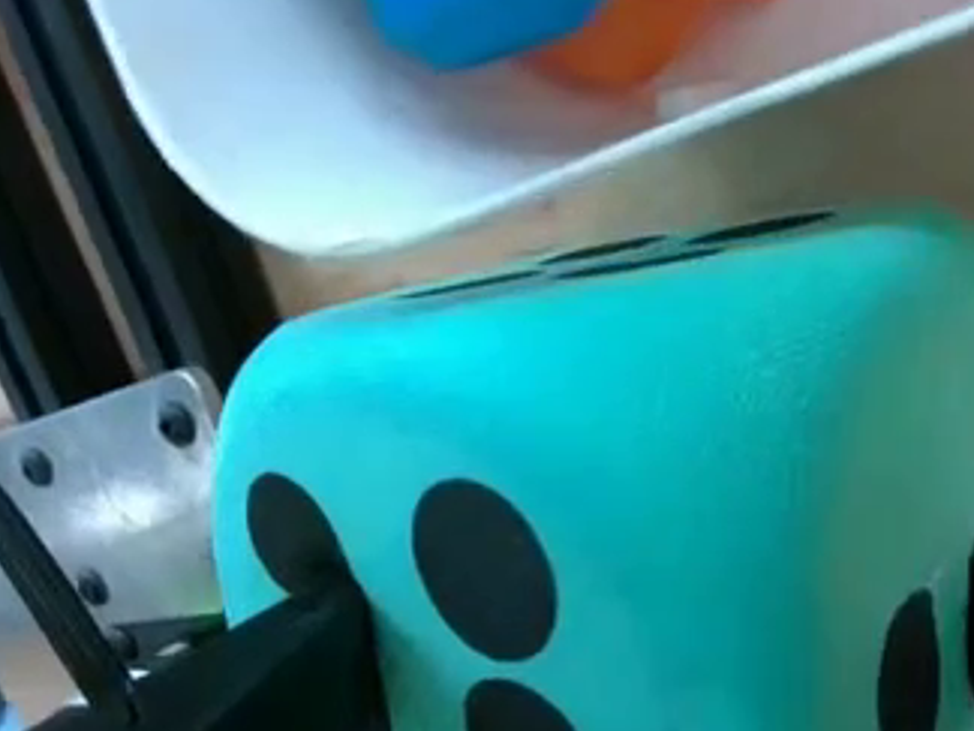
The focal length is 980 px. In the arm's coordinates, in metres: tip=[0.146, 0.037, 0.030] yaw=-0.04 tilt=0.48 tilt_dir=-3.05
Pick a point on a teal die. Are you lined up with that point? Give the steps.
Teal die: at (644, 576)
Going straight down, the gripper lands at: (681, 603)
Offset right in the picture ~ 0.007 m (as if seen from straight overhead; perspective puts the point's pixel left of the landing spot)
Offset up in the picture ~ 0.020 m
Picture right, in the arm's axes = (cos(yaw), sin(yaw)) = (cos(-0.04), sin(-0.04)) = (0.999, -0.040)
Picture up, in the arm's axes = (-sin(yaw), cos(yaw)) = (0.040, 0.999)
Move = offset right * picture right + offset up * picture up = 0.007 * (0.999, -0.040) + 0.020 * (0.040, 0.999) = (0.008, 0.020) m
Target = tip + move = (0.146, 0.037) + (0.008, 0.020) = (0.154, 0.057) m
Distance to move = sqrt(0.008**2 + 0.020**2) = 0.022 m
Lined up (within 0.02 m)? 0.022 >= 0.02, so no
